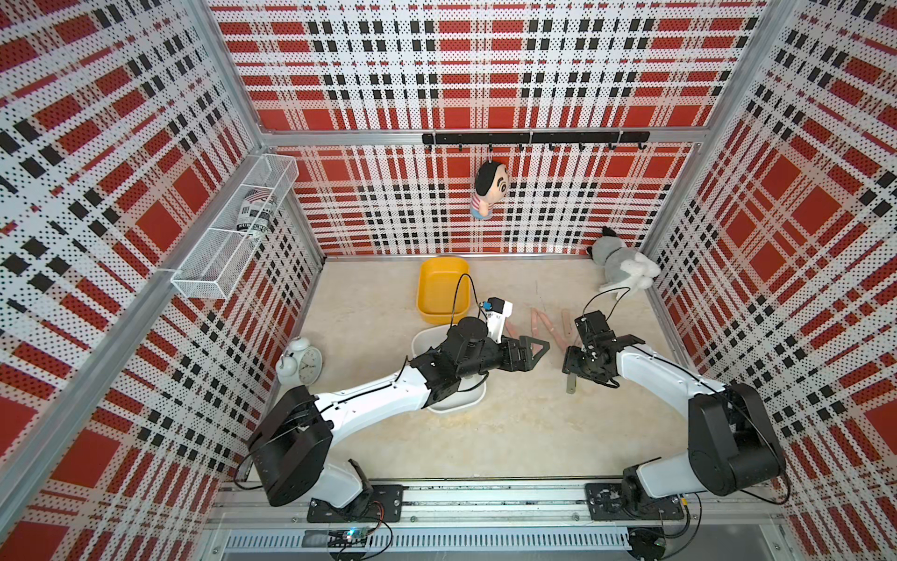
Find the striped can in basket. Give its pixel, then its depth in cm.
(258, 208), 76.2 cm
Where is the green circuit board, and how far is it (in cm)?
(354, 536), 70.7 cm
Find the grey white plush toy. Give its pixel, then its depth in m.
(628, 271), 1.044 m
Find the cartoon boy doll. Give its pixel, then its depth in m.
(492, 179), 0.920 m
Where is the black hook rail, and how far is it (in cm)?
(549, 138), 90.8 cm
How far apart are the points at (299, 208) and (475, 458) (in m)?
0.907
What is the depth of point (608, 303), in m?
1.109
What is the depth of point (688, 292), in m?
1.043
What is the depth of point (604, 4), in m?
0.715
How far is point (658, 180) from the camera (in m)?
1.046
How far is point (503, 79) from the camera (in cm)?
82.3
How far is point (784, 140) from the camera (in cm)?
72.5
